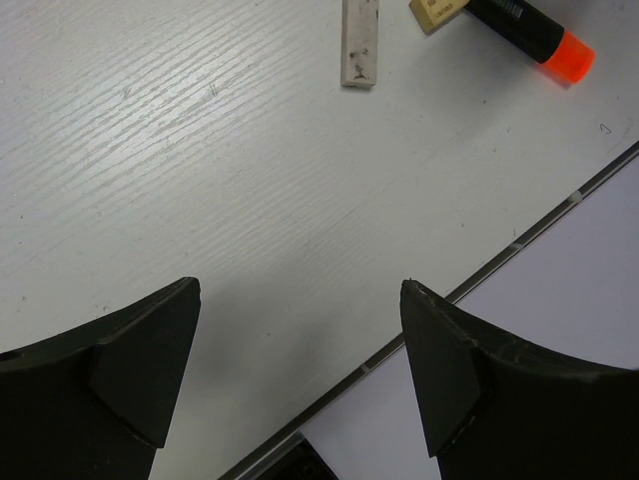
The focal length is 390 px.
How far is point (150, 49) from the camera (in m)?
0.220
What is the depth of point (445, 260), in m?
0.283
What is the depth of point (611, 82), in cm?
30.5
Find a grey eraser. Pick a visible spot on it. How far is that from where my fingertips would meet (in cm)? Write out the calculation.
Where the fingertips would meet: at (297, 288), depth ≈ 14.9 cm
Grey eraser: at (360, 42), depth ≈ 24.1 cm
Ahead = object depth − fingertip depth = 24.1 − 14.9 = 9.2 cm
Right of the fingertips ≈ 3.6 cm
Down from the fingertips ≈ -14.1 cm
Total distance = √(ahead² + right² + down²) = √(9.2² + 3.6² + (-14.1)²) = 17.2 cm
